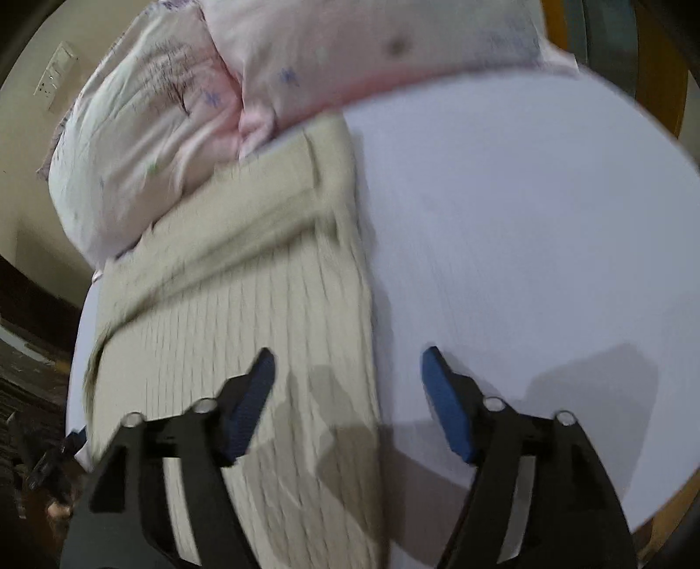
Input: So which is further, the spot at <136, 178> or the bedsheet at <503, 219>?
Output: the spot at <136, 178>
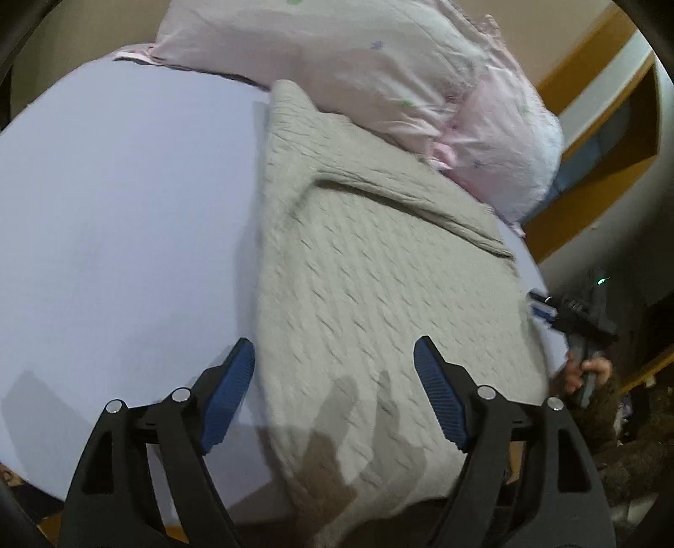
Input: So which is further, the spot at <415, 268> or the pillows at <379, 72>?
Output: the pillows at <379, 72>
